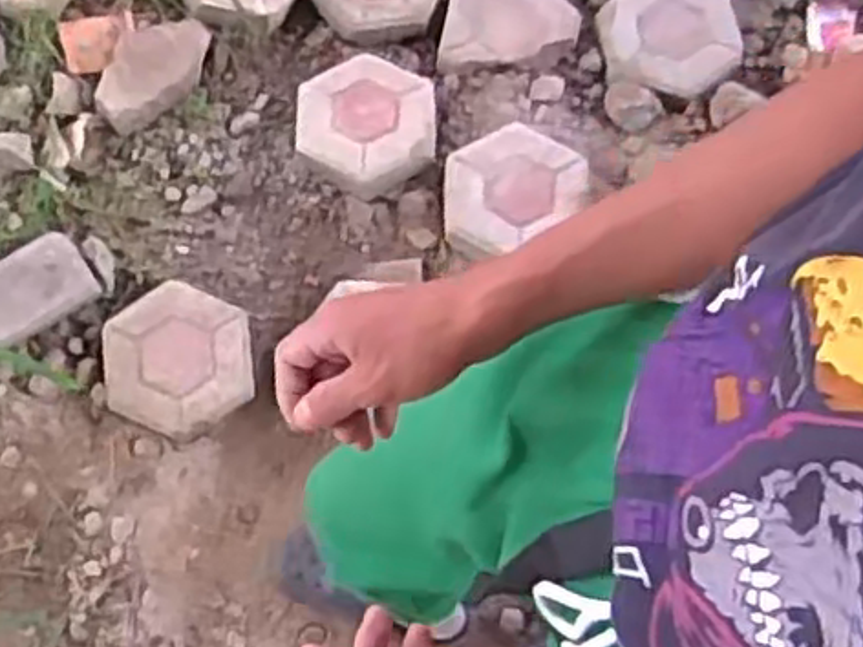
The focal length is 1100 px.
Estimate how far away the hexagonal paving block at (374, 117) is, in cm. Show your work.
Edge pixels: (365, 53), (365, 199)
Actual size ≈ 21.3 cm
Size in pixels = 199 - 53 = 146 px
Distance from the camera = focal length × actual size / size in pixels = 1100 × 21.3 / 146 = 160.5 cm
